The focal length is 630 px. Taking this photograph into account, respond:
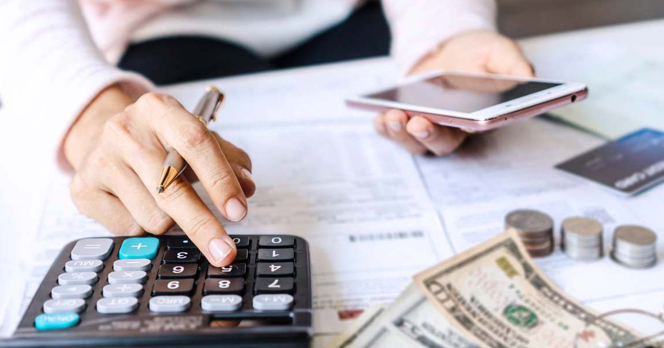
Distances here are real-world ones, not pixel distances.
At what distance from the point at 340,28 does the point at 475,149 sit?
34 centimetres

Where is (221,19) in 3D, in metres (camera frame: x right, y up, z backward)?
(-0.15, 0.20, -0.84)

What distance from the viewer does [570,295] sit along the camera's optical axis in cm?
39

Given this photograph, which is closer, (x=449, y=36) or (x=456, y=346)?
(x=456, y=346)

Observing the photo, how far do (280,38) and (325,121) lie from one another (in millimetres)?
231

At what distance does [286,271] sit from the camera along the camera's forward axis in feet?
1.24

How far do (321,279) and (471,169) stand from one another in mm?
210

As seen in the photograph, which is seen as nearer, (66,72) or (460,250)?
(460,250)

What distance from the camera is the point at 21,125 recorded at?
0.66 m

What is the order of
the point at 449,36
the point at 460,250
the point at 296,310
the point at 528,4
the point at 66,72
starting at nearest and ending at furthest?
the point at 296,310, the point at 460,250, the point at 66,72, the point at 449,36, the point at 528,4

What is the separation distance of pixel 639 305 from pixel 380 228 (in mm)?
185

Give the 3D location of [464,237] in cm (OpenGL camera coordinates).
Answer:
(10, -5, -46)

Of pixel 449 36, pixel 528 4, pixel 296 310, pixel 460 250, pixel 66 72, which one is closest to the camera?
pixel 296 310

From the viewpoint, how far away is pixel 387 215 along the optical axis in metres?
0.50

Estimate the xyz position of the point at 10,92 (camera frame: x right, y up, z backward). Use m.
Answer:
(-0.32, 0.08, -0.63)

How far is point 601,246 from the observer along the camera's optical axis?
0.43 meters

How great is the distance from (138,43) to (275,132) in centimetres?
27

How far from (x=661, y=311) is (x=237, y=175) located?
0.29 meters

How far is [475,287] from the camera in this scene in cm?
39

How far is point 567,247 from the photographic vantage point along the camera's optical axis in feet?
1.41

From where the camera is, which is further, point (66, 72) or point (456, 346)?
point (66, 72)

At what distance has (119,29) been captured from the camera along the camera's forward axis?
800 mm

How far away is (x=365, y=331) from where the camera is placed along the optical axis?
14.3 inches
